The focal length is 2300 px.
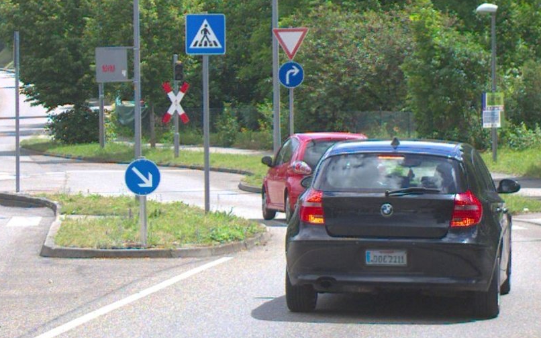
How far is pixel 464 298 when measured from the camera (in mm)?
18050

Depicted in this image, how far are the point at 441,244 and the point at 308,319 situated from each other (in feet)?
4.40

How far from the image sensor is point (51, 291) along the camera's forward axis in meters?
21.0

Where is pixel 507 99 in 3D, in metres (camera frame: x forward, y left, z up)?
(56.63, -5.76, 1.68)

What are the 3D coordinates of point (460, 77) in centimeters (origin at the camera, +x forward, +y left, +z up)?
(6193, -509, 243)

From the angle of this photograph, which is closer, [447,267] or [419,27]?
[447,267]

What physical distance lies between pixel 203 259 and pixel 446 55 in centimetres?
3731

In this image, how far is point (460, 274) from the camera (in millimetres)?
17624

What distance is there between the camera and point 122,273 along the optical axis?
23652mm

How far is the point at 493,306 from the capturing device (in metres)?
17.9

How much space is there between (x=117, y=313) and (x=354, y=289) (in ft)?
6.45

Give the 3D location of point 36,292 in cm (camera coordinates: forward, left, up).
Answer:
(2088, 213, -111)

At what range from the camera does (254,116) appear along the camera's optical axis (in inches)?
3047

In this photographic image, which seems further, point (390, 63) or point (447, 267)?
point (390, 63)

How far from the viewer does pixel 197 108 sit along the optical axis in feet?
231

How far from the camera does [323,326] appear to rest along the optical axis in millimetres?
17786

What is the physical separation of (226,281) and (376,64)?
48.5 meters

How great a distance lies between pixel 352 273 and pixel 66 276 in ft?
19.0

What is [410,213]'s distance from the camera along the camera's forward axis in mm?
17631

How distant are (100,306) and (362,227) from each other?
2.71m
